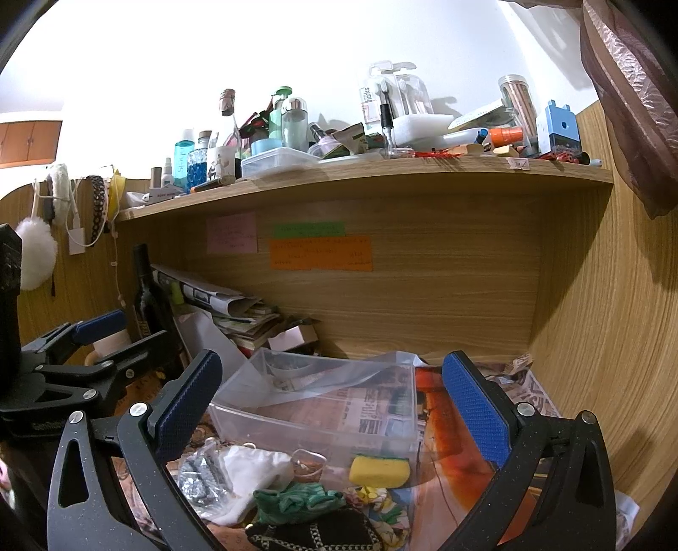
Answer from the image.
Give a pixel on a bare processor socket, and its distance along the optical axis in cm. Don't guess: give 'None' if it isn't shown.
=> None
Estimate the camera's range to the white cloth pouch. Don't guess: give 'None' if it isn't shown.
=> 21.4 centimetres.
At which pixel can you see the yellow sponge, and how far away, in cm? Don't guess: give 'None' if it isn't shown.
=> (379, 470), 22.0 centimetres
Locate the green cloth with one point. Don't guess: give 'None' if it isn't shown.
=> (296, 502)
